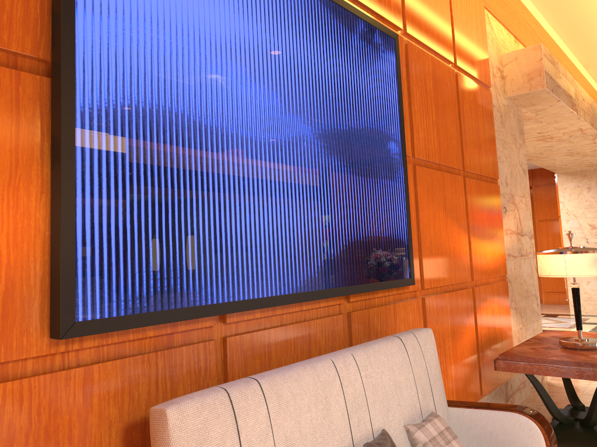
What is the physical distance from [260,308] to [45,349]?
0.76 metres

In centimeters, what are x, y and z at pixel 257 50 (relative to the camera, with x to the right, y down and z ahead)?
(-16, -60, 205)

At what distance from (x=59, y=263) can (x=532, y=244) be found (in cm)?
478

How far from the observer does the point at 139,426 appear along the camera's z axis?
1537 millimetres

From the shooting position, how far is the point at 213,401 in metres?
1.46

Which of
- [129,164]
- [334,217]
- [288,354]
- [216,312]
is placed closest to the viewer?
[129,164]

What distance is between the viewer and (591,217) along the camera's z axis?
9831mm

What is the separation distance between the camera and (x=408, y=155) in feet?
10.2

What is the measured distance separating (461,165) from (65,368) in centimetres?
304

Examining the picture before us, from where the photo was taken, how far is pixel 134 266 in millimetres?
1520

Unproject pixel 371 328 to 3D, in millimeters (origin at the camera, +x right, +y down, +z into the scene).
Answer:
(363, 629, 2582)

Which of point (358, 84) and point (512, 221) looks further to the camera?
point (512, 221)

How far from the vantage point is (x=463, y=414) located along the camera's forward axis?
244 centimetres

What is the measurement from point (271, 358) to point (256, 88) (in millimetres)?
1054

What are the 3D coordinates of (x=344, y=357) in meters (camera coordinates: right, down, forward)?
(0.17, 0.59, 1.97)

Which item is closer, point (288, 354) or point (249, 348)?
point (249, 348)

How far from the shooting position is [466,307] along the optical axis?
3543 millimetres

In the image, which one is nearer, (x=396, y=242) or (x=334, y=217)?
(x=334, y=217)

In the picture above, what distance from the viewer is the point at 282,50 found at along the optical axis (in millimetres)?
2168

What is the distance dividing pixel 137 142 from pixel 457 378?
2.65m

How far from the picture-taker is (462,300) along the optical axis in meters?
3.50

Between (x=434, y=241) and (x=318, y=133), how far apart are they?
134 cm

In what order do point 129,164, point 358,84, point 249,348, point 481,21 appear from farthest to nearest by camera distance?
point 481,21 → point 358,84 → point 249,348 → point 129,164
